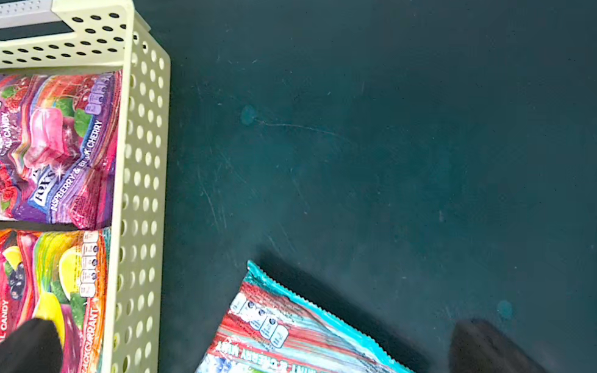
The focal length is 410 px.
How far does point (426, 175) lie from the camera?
310 mm

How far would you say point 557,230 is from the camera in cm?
30.0

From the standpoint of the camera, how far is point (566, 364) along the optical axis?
11.51 inches

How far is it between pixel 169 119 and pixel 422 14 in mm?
219

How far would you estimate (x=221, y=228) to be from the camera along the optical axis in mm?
318

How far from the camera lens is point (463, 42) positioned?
12.52 inches

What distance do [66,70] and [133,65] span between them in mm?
122

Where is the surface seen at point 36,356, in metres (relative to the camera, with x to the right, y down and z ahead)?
(-0.056, 0.033, 0.088)

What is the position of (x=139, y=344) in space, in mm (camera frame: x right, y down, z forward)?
(-106, 96, 279)

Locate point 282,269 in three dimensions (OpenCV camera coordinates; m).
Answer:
(-0.014, 0.054, 0.312)

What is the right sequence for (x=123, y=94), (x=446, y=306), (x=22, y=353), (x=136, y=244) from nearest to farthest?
1. (x=22, y=353)
2. (x=123, y=94)
3. (x=136, y=244)
4. (x=446, y=306)

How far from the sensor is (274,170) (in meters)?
0.319

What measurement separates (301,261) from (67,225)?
18.5 cm

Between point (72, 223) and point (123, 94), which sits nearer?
point (123, 94)

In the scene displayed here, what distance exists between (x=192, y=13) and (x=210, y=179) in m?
0.142

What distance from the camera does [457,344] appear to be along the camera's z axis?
10.5 cm

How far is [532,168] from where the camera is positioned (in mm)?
305

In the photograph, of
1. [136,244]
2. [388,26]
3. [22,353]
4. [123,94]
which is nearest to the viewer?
[22,353]

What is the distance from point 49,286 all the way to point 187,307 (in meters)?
0.099

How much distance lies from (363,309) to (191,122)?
182 millimetres

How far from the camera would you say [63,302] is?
0.935 ft

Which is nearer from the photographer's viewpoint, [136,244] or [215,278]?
[136,244]
